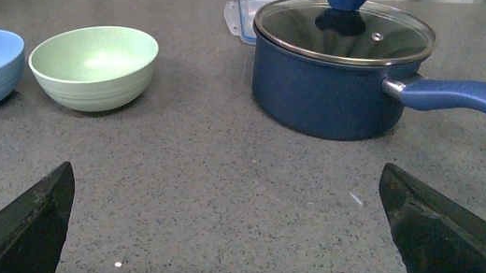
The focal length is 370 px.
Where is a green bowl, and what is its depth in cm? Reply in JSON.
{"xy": [93, 69], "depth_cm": 45.1}
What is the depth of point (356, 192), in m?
0.300
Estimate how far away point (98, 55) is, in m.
0.456
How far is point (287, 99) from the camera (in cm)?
35.6
